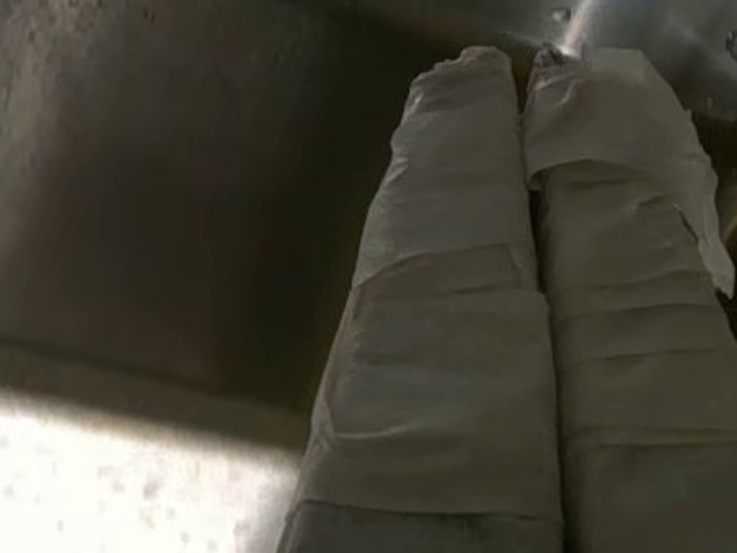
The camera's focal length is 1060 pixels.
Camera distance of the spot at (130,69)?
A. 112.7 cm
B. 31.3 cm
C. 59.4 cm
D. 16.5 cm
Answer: B.
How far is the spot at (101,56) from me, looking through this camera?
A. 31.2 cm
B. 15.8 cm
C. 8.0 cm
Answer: A.
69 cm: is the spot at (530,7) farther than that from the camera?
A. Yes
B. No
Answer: B.
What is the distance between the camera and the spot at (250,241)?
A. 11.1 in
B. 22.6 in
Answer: A.
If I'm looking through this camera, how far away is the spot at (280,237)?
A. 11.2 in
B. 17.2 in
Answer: A.
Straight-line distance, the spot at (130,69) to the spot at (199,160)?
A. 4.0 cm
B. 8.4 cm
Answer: A.
